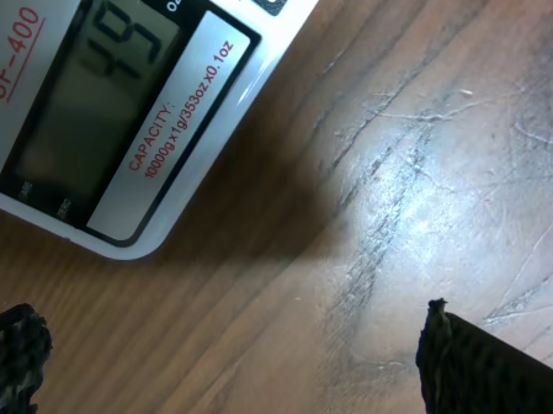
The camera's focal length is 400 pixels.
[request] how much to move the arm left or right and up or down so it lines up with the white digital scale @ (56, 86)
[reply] 43 millimeters to the left / 53 millimeters up
